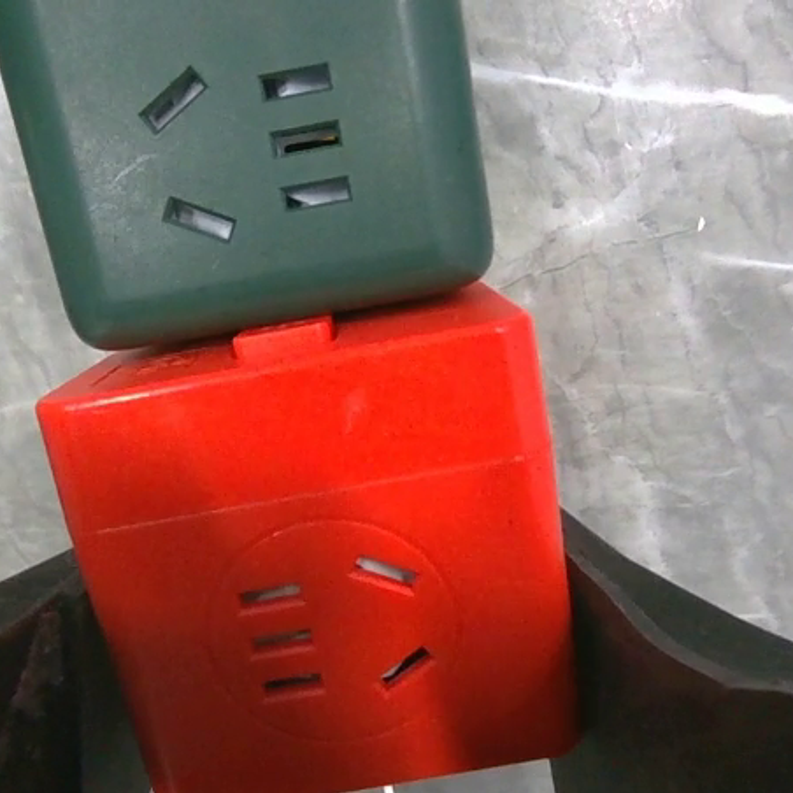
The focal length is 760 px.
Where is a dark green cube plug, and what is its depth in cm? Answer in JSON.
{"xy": [246, 130], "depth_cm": 8.5}
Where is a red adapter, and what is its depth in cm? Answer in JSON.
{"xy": [304, 472], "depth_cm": 8.9}
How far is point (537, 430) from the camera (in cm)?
9.0
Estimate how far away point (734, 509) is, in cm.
15.6
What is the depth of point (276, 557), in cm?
9.1
